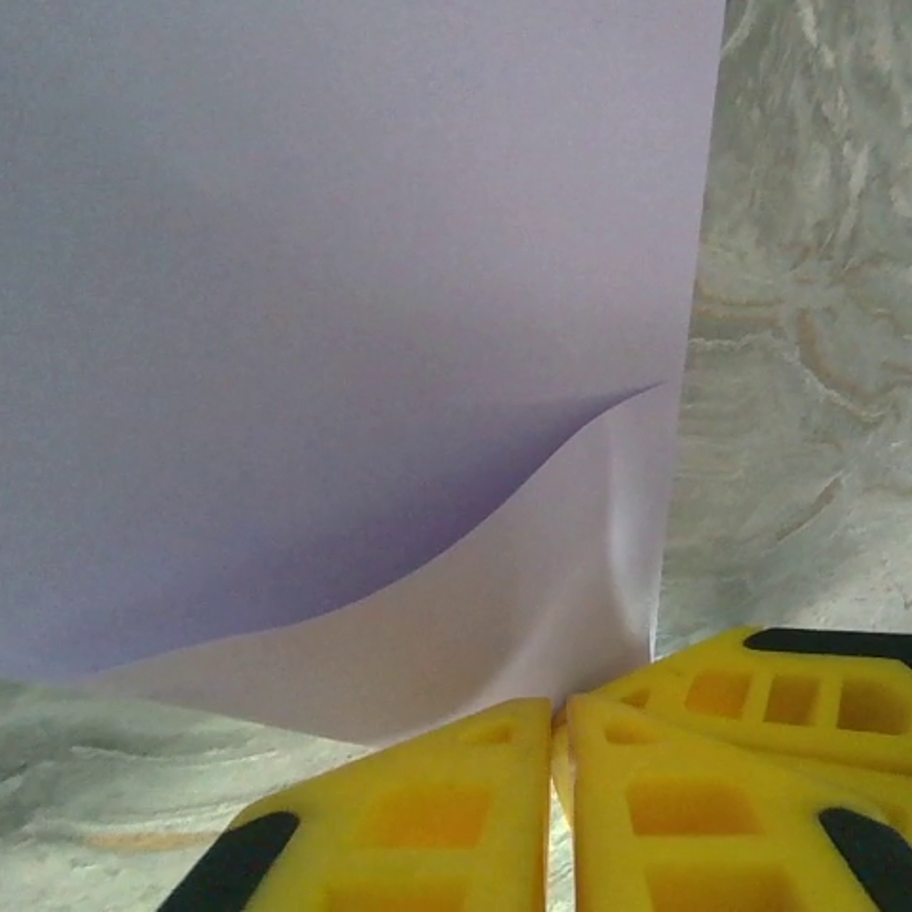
**Question:** Tell me which way, left or right, the TCP should go for the paper at [293, 270].
**Answer:** left

**Question:** How much reach is still needed along the approach axis to get level with the paper at [293, 270], in cm?
**Answer:** 0.9

**Question:** In the eye-in-hand camera, how far vertically is the paper at [293, 270] from the gripper's approach line, in cm? Count down as positive.
**Answer:** -5.6

